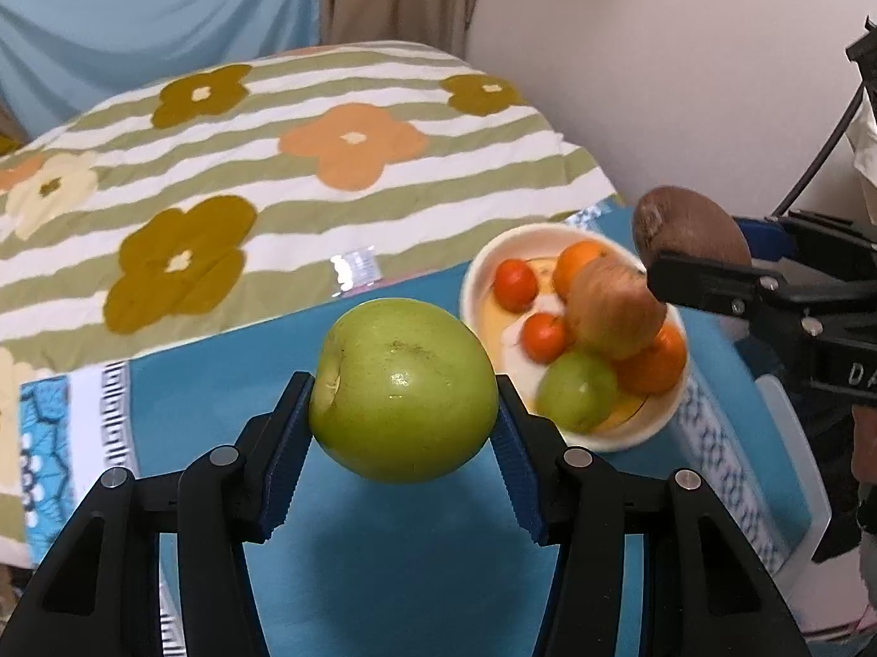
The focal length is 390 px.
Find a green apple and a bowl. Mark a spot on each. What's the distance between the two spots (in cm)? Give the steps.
Green apple: at (403, 402), depth ≈ 8.4 cm
Bowl: at (635, 419), depth ≈ 24.2 cm
Offset in the image plane ≈ 19.0 cm
Depth offset = 24.2 - 8.4 = 15.8 cm
Total distance = sqrt(offset in the image plane^2 + depth offset^2) = sqrt(19.0^2 + 15.8^2) = 24.7 cm
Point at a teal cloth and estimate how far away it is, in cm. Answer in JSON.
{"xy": [152, 14], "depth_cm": 85.4}
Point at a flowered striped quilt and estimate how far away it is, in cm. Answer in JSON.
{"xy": [201, 204], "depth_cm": 59.7}
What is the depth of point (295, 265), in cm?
54.4
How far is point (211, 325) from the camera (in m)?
0.467
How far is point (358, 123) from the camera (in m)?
0.771
